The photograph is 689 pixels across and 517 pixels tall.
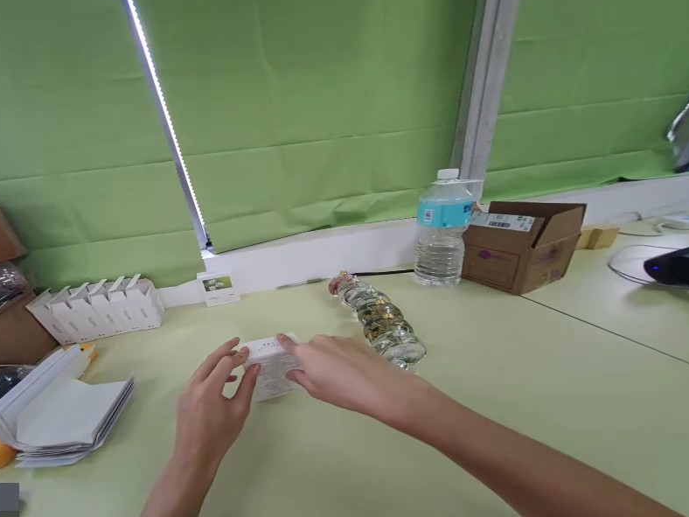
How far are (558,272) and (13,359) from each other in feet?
3.549

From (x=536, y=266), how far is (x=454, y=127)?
46.4cm

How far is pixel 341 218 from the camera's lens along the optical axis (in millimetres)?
755

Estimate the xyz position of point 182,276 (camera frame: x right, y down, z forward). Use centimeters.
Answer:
(-34.9, 5.6, 53.1)

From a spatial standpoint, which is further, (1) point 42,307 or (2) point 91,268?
(2) point 91,268

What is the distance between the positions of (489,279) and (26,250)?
0.980m

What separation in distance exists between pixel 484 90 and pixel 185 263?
0.820 m

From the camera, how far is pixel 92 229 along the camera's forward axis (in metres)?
0.446

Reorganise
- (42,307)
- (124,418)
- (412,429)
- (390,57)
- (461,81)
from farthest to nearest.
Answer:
1. (461,81)
2. (390,57)
3. (42,307)
4. (124,418)
5. (412,429)

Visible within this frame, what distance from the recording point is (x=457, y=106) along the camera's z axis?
2.375 feet

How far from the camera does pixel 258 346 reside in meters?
0.342

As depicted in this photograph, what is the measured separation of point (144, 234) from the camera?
1.612 feet

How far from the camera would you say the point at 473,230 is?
0.665 metres

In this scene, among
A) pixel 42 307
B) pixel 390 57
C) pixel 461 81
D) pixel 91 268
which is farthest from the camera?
pixel 461 81

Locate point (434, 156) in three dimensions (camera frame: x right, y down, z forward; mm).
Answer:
(220, -356, 798)

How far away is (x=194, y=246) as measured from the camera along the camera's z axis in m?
0.528

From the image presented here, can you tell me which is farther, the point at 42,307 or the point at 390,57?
the point at 390,57

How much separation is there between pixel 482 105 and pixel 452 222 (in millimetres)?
398

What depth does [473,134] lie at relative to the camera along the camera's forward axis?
73.9 cm

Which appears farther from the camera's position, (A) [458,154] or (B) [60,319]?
(A) [458,154]

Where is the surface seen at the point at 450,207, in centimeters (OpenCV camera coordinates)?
(18.0, -12.6, 57.2)

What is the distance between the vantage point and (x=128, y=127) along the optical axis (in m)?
0.380

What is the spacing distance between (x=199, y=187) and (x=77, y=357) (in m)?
0.443
